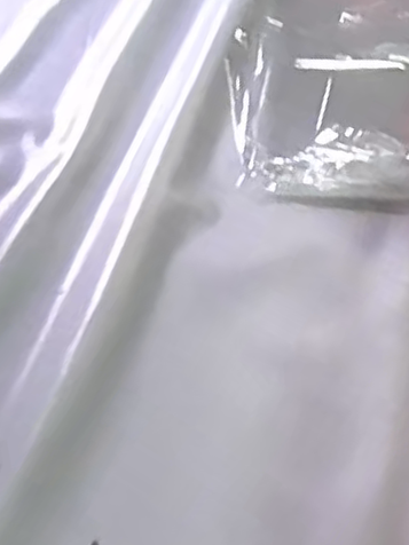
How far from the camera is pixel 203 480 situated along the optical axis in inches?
21.40

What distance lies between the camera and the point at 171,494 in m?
0.540

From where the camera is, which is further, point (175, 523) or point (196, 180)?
point (196, 180)

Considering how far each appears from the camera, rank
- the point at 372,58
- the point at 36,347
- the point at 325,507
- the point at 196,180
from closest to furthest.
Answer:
the point at 325,507 < the point at 36,347 < the point at 196,180 < the point at 372,58

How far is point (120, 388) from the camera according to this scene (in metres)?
0.576

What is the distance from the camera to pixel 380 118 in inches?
27.34

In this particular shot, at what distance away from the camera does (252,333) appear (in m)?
0.600

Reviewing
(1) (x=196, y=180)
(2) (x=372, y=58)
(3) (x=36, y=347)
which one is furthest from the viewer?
(2) (x=372, y=58)

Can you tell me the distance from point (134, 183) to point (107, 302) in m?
0.122

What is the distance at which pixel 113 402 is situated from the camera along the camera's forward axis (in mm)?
572

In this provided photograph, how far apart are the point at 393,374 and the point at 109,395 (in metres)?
0.213

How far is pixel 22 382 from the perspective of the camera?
22.74 inches

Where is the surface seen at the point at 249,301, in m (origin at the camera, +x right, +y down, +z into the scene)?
(0.036, 0.023, 0.612)

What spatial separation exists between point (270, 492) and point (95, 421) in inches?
5.35

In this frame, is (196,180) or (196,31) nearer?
(196,180)

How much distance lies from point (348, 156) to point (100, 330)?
0.263 metres

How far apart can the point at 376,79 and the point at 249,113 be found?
131mm

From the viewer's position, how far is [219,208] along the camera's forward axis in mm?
653

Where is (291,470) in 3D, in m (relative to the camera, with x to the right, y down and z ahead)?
(0.061, 0.138, 0.544)

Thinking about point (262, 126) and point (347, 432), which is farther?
point (262, 126)

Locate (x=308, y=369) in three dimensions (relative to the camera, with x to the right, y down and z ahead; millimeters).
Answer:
(80, 73, 583)

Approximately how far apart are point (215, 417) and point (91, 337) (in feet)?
0.381

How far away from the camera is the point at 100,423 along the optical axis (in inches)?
22.25
